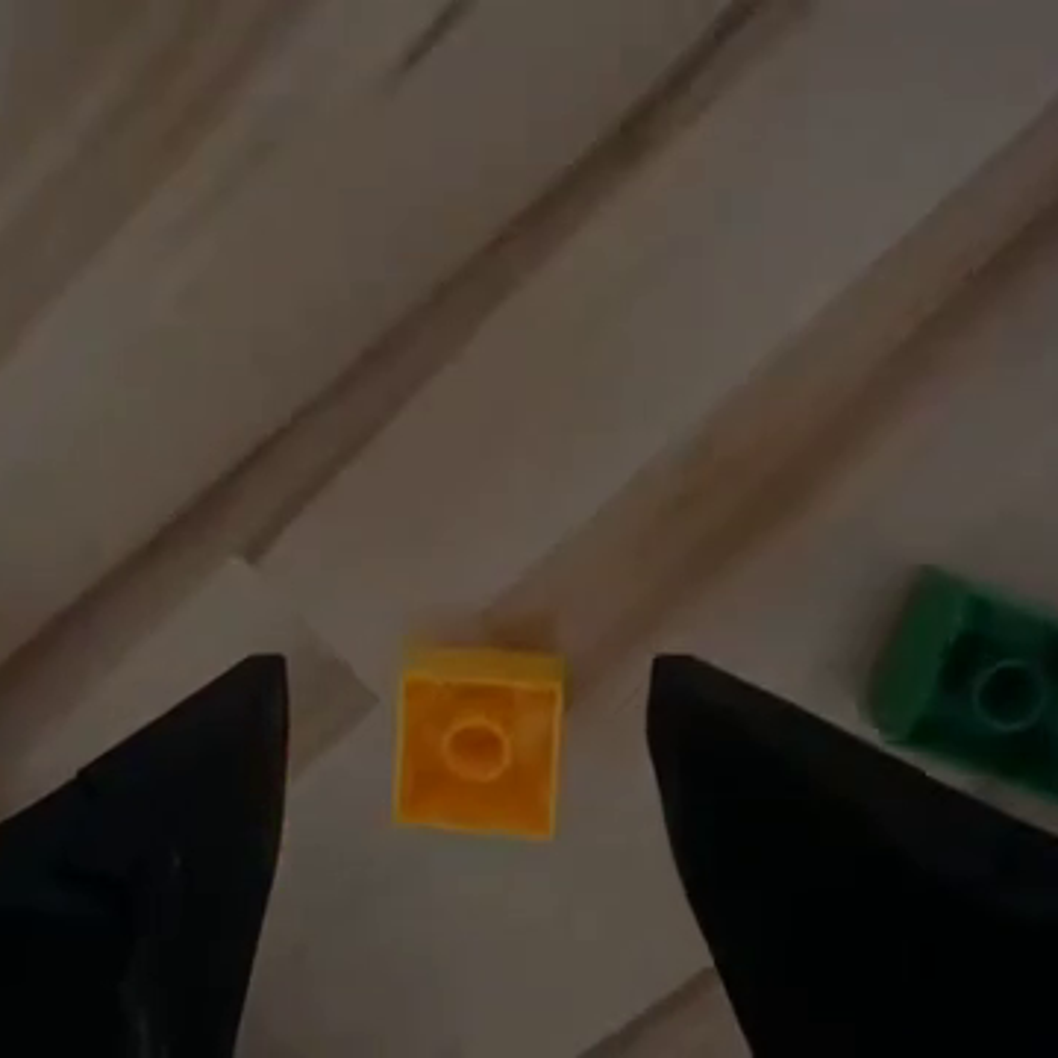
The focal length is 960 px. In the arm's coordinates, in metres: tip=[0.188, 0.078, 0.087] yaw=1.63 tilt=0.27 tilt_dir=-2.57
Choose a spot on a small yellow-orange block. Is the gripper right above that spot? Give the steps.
Small yellow-orange block: at (480, 695)
Spot straight below the gripper: (503, 580)
Gap right in the picture ≈ -0.004 m
Gap up in the picture ≈ -0.020 m
Picture right, in the arm's axes = (cos(yaw), sin(yaw)) = (cos(1.63), sin(1.63)) = (-0.059, 0.998)
Picture up, in the arm's axes = (-sin(yaw), cos(yaw)) = (-0.998, -0.059)
Move = gap right × picture right + gap up × picture up = -0.004 × (-0.059, 0.998) + (-0.020) × (-0.998, -0.059) = (0.020, -0.003) m
Target = tip + move = (0.188, 0.078) + (0.020, -0.003) = (0.208, 0.075) m
Length of the move = √(0.020² + (-0.003)²) = 0.02022 m
Lined up (within 0.02 m)? 0.02022 ≥ 0.02, so no
